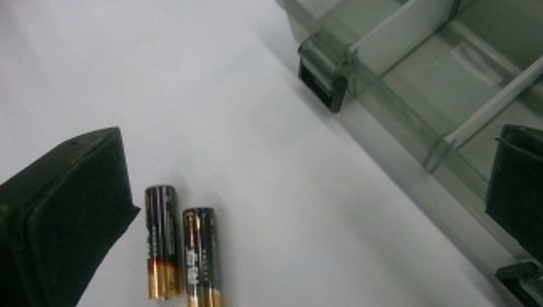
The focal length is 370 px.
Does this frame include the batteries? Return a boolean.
True
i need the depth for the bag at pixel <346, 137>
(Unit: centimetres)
The camera can't see the bag from here.
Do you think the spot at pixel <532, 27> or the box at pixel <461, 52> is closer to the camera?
The spot at pixel <532, 27>.
